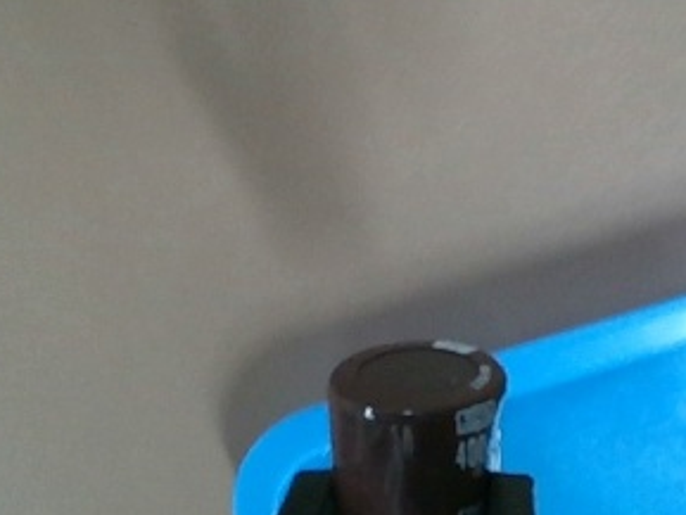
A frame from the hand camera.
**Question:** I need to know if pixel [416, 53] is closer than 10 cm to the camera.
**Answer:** No.

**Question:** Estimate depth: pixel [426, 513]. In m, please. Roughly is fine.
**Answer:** 0.15 m from the camera.

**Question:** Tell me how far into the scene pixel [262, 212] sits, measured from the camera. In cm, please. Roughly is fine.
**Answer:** About 28 cm from the camera.

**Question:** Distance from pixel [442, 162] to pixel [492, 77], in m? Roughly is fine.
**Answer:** It's about 0.03 m.

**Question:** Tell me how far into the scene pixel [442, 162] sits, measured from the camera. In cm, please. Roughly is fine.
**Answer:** It's roughly 26 cm from the lens.

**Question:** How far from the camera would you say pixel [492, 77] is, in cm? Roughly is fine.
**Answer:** 25 cm.

